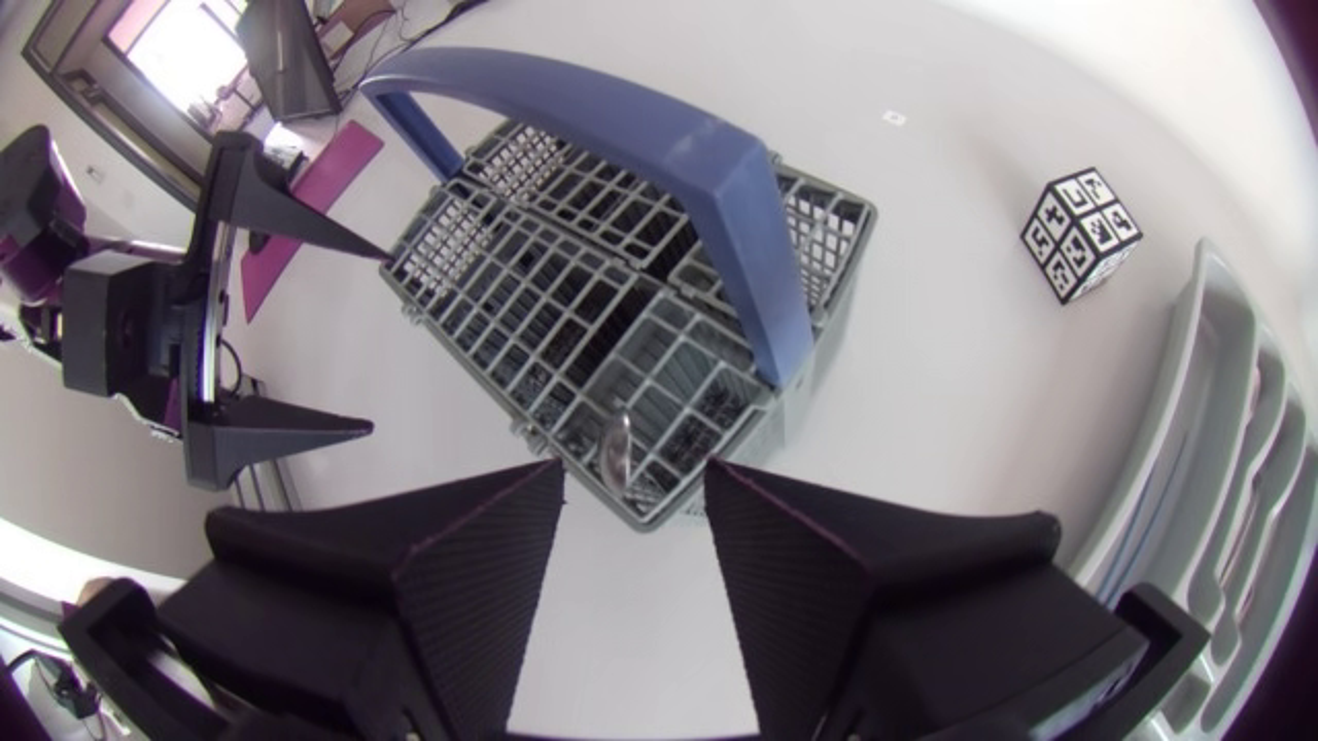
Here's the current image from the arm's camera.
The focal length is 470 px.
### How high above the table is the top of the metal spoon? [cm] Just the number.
13.3

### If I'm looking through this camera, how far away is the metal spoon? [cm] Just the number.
14.2

